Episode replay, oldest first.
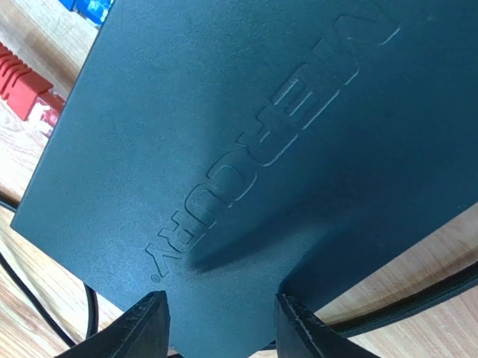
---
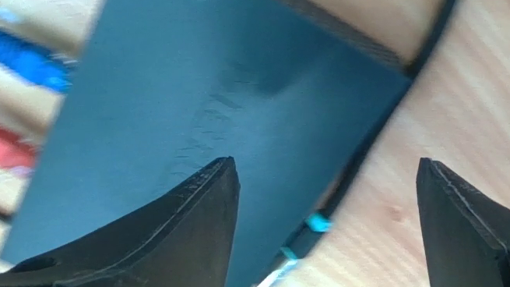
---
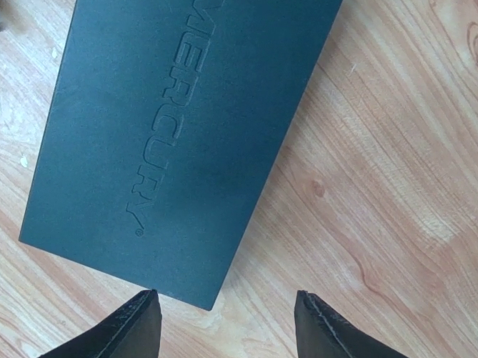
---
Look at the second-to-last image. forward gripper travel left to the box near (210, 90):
3.4 centimeters.
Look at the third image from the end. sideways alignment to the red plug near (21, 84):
Left: 6.5 centimeters.
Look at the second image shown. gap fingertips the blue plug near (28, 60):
11.6 centimeters.
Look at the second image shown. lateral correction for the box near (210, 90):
Left: 4.0 centimeters.
